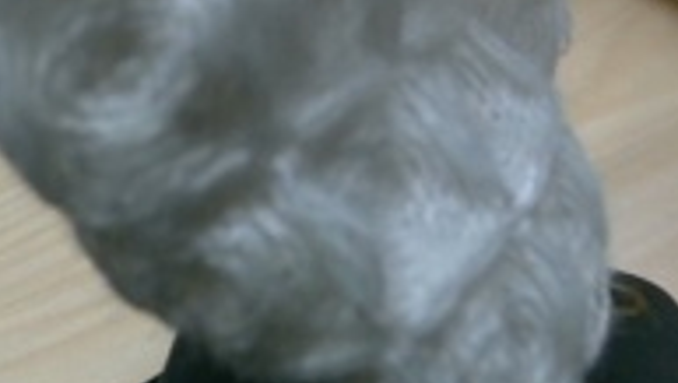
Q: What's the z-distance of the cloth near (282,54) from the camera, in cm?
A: 5cm
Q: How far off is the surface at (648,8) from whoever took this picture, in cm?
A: 28cm
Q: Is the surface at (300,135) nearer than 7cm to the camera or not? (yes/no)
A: Yes
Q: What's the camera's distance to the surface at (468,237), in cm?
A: 6cm
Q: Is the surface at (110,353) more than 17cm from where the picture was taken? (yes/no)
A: Yes
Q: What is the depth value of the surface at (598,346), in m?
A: 0.07m
